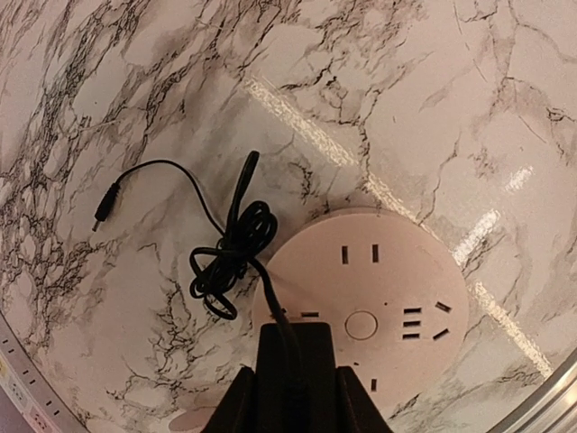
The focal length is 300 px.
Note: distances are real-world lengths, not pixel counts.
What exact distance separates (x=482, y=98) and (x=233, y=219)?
14.5cm

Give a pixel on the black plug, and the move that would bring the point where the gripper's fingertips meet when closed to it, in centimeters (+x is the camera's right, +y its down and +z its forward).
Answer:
[293,354], offset (-0.1, -1.3, -0.6)

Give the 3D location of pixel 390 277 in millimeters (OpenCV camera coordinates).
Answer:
(40, 23, 122)

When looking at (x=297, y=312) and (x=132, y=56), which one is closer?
(x=297, y=312)

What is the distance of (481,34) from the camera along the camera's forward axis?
125 mm

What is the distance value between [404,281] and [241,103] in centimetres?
12.0

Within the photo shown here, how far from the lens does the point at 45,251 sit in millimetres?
197

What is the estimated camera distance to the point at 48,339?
0.697 feet

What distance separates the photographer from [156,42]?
15.8cm

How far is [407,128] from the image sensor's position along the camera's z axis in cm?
14.0

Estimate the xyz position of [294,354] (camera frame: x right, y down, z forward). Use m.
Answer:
(0.000, 0.040, 0.087)

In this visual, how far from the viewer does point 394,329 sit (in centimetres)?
12.1

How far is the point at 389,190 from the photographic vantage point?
146 mm

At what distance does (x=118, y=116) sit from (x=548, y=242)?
274 millimetres

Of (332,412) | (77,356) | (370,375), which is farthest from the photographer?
(77,356)

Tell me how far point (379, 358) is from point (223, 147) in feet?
0.429

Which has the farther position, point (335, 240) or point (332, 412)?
point (335, 240)

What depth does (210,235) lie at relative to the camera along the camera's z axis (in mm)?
165

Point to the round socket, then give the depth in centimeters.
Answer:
(383,271), 12.3 centimeters

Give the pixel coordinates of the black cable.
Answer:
(230, 257)
